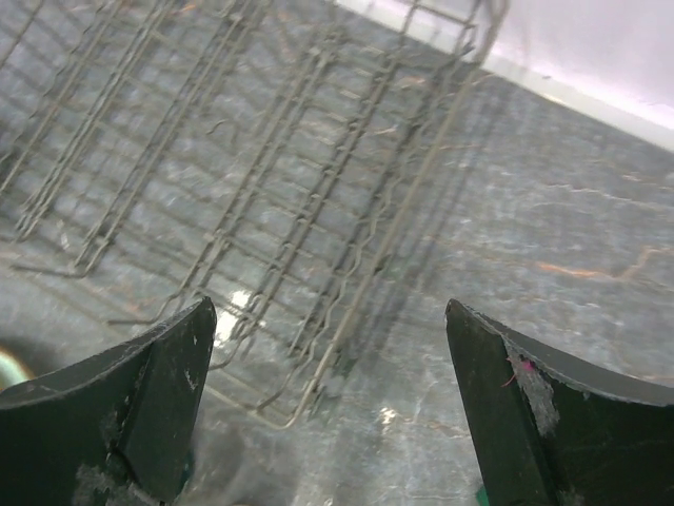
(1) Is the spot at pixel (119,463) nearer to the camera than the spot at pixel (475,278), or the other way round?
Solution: spot at pixel (119,463)
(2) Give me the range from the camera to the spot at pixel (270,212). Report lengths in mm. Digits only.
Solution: 429
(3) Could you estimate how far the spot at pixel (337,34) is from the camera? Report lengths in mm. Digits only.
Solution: 460
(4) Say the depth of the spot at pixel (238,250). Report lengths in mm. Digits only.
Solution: 424
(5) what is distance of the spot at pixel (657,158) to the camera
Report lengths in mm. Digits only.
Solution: 407
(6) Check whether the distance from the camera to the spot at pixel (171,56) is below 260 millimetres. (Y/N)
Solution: N.
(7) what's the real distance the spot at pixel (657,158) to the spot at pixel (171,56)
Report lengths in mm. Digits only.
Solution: 533
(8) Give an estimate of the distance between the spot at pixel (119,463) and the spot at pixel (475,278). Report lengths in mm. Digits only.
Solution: 365
